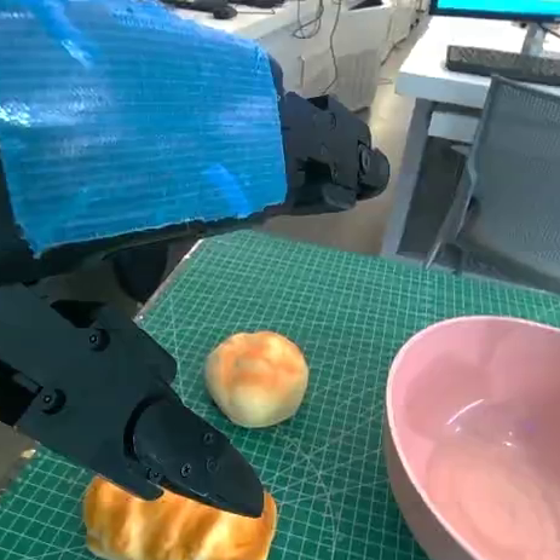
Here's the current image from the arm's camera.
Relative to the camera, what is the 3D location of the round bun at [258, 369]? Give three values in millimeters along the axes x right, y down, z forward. (-23, 54, 339)
